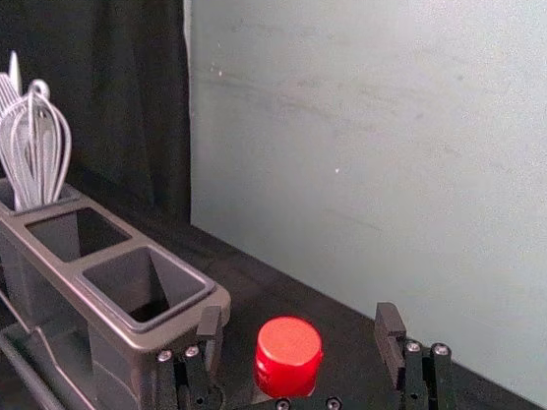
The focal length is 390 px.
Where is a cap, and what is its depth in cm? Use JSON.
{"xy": [287, 357], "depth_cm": 16.6}
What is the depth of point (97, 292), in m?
0.204
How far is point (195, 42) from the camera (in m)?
0.908
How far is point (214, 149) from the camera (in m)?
0.959
